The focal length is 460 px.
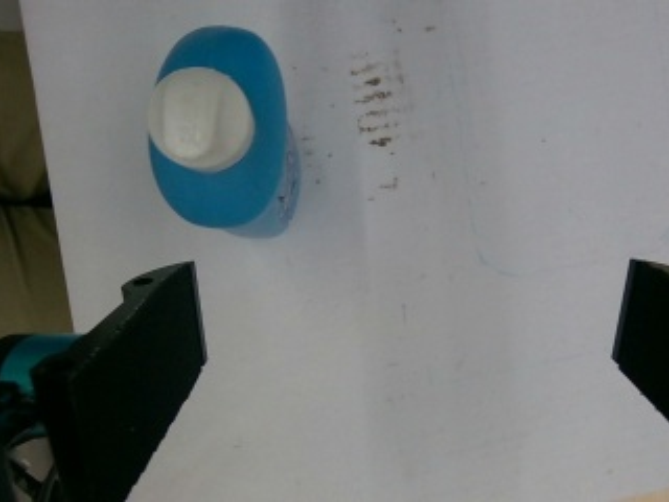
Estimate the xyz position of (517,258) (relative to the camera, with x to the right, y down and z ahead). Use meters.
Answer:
(0.144, 0.006, 0.348)

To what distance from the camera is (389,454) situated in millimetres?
347

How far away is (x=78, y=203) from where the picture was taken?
13.06 inches

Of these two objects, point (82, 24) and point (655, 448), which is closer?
point (82, 24)

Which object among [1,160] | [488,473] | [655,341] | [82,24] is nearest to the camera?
[655,341]

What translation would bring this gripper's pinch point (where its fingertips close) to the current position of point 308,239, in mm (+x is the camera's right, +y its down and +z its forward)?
(-34, -15, 228)

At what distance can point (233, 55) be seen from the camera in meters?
0.172

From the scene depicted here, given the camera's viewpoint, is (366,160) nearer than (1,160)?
Yes

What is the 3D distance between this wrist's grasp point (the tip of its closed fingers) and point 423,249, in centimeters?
23.9

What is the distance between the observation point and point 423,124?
34.2 centimetres

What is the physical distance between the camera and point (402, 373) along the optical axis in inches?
13.61

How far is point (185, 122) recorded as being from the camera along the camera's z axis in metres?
0.140

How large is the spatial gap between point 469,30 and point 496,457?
33.3cm

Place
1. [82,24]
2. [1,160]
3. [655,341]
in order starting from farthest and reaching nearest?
[1,160] > [82,24] > [655,341]

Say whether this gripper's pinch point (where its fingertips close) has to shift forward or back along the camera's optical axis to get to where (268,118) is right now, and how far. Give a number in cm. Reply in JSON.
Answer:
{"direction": "forward", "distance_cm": 5.8}

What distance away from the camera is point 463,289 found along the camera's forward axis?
0.347 meters

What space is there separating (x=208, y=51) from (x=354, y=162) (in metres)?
0.180

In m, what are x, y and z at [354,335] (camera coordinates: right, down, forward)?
(0.015, 0.064, 0.343)

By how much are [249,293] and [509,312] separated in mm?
200

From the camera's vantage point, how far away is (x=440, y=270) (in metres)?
0.345

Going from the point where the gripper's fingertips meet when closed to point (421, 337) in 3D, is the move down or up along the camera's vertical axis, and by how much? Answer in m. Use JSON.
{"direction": "down", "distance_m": 0.060}

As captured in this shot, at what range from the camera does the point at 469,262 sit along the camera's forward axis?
347mm

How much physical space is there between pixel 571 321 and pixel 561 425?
0.085 m

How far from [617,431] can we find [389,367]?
198 mm

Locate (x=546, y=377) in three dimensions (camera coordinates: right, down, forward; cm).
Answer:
(16.9, 10.1, 35.2)

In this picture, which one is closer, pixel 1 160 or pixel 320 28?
pixel 320 28

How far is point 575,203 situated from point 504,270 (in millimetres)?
79
